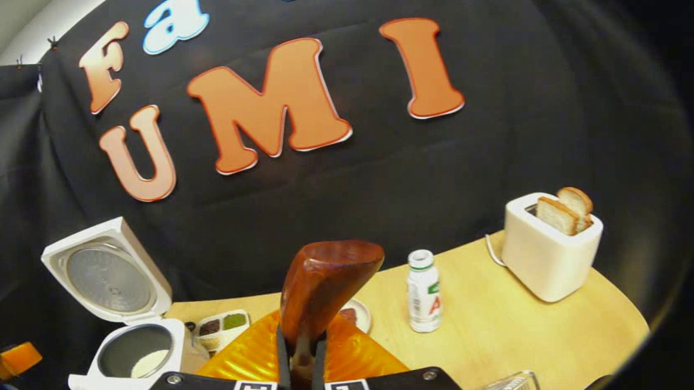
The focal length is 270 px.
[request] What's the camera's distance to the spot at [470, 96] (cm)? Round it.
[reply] 60 cm.
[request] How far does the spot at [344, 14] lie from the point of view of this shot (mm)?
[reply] 521 mm.
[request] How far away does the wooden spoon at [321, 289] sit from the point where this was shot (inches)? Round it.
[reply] 3 in.
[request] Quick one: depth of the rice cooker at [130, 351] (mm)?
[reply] 315 mm.
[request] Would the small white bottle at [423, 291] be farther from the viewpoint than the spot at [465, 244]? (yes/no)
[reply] No.
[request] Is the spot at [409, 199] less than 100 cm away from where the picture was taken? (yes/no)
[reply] Yes.
